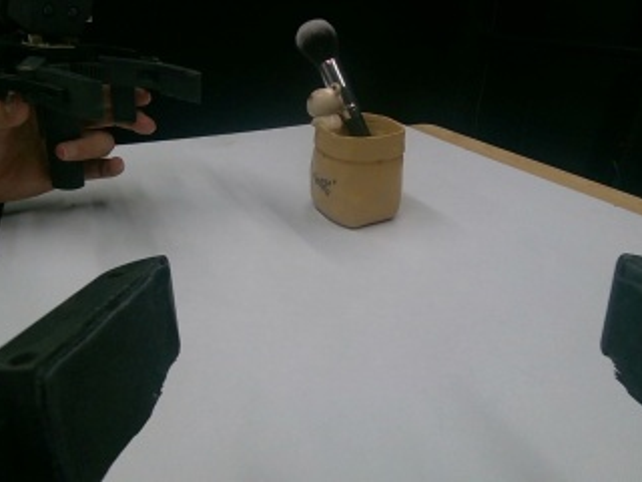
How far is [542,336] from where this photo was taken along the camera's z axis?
0.25 m

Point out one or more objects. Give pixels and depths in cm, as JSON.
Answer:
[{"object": "makeup brush", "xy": [330, 67], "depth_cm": 36.2}]

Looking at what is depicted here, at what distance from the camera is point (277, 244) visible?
338mm

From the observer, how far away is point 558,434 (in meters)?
0.19

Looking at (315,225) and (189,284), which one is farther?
(315,225)

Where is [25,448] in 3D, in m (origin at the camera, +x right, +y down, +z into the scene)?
(-0.038, 0.027, 0.058)

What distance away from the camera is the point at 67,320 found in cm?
6.8

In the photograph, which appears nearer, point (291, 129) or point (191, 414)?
point (191, 414)

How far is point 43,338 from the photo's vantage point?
63 millimetres

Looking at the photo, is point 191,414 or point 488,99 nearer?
point 191,414

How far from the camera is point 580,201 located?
1.361ft

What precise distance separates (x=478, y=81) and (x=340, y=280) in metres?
1.43

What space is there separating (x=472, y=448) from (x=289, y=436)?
0.08 m

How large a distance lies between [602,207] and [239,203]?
1.134 feet

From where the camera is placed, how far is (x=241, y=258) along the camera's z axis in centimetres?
32.1

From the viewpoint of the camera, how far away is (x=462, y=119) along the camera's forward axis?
1.55 metres

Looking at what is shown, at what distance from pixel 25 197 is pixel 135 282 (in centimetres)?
37.5

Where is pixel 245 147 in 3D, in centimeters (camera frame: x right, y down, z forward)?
(-9.2, -11.6, 54.7)
